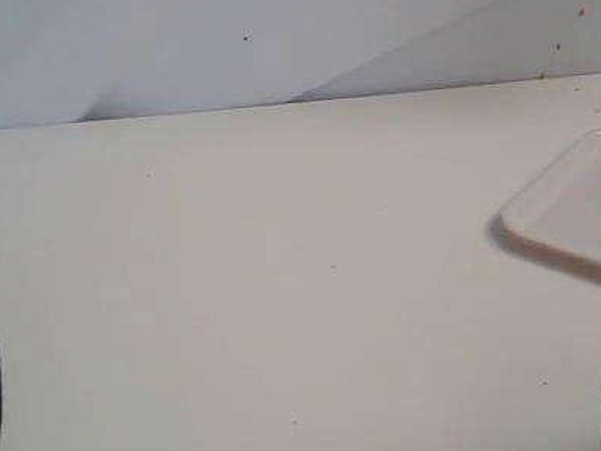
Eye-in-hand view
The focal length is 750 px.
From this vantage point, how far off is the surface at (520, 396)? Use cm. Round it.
The depth is 38 centimetres.
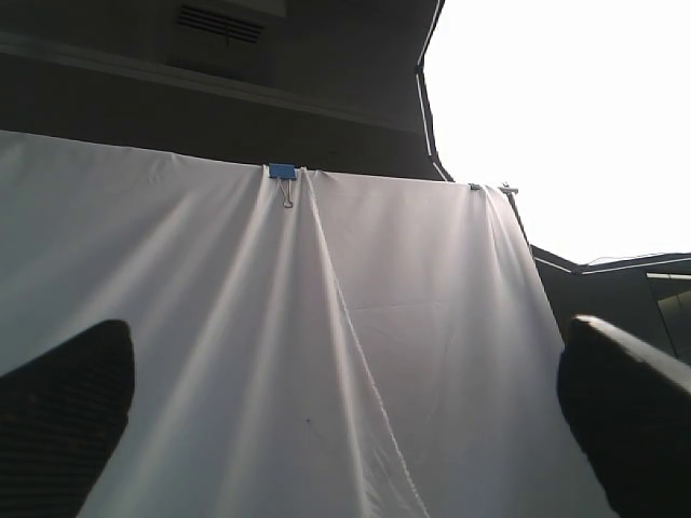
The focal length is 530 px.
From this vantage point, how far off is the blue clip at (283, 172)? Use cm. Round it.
The depth is 64 centimetres.
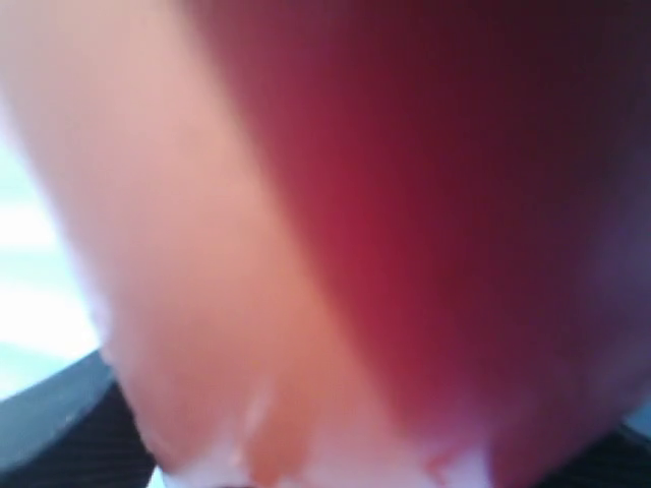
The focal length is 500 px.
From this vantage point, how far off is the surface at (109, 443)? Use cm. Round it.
The depth is 8 centimetres.
